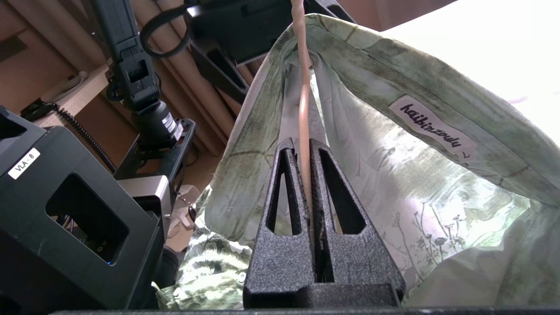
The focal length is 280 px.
Comparing the point at 515,39 and the point at 87,92, the smaller distance from the camera belongs to the point at 515,39.
From where the picture was taken, the point at 253,37 is about 22.3 cm away.
The 3D distance between the point at 30,45 and the point at 253,37 comes to 181.3 cm.
From where the picture was taken, the point at 41,87 is about 141.5 cm away.
The point at 30,45 has a depth from the camera of 142.8 cm.
From the lens, the point at 6,195 is about 28.5 cm away.
